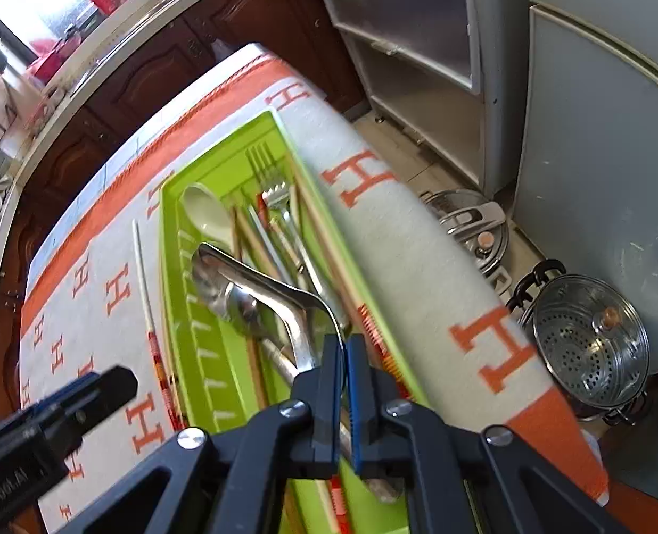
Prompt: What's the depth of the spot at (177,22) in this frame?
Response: 24.0 inches.

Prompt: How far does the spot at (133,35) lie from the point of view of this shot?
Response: 22.5 inches.

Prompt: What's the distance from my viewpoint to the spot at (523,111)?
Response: 19.8 inches.

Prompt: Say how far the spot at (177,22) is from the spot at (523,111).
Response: 34.1 inches.

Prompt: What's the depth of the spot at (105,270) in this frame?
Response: 12.6 inches.

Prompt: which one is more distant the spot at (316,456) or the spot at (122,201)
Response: The spot at (122,201).

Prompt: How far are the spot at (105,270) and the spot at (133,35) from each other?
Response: 27.6 inches.

